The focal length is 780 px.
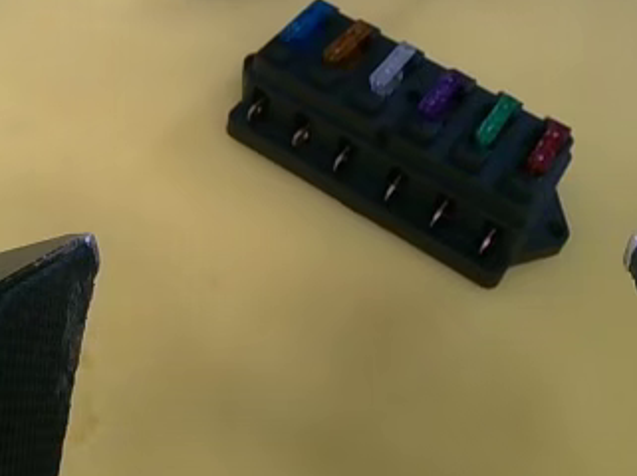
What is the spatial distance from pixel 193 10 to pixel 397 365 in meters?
0.139

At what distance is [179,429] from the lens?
0.178 meters

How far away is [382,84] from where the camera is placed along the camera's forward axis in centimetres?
21.0

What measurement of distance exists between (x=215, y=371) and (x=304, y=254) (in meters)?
0.043

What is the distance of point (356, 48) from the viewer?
218 mm

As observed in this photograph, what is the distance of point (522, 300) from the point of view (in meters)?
0.215

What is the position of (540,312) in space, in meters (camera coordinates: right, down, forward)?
(0.060, 0.019, 0.213)

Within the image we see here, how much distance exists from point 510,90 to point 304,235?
0.302ft

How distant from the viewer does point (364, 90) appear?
0.211m

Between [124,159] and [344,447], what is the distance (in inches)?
4.06

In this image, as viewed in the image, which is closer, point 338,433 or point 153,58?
point 338,433

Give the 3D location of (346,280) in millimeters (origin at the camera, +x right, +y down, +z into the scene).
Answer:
(7, 11, 211)

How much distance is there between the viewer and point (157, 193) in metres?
0.219

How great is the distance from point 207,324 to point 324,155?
0.192ft

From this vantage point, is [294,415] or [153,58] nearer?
[294,415]

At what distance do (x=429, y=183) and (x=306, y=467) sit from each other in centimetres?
7.9

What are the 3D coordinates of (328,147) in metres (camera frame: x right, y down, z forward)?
(0.003, -0.026, 0.219)

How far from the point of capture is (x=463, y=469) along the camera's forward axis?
18.3 centimetres

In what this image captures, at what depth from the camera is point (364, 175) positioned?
216 millimetres

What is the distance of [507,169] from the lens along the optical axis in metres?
0.204
